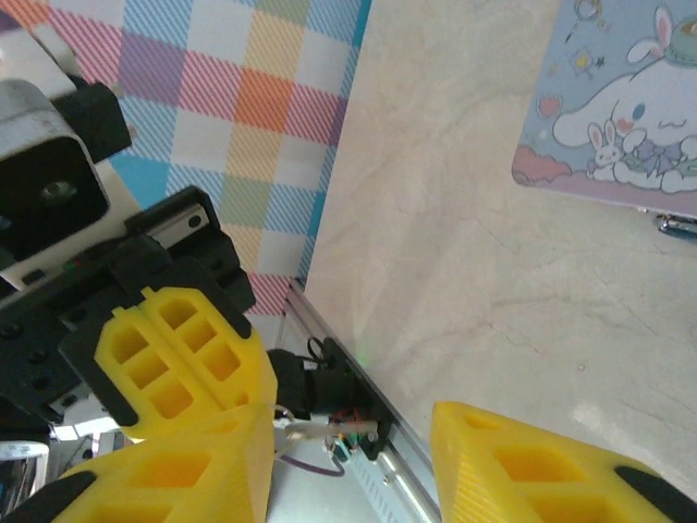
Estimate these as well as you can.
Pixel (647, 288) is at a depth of 10.6 inches.
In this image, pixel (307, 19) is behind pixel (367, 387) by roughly 6.3 inches.
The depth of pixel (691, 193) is 7.5 inches.
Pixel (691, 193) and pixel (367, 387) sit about 16.6 inches from each other.
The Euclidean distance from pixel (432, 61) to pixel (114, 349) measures 19.1 inches.
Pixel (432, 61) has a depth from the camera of 19.7 inches.
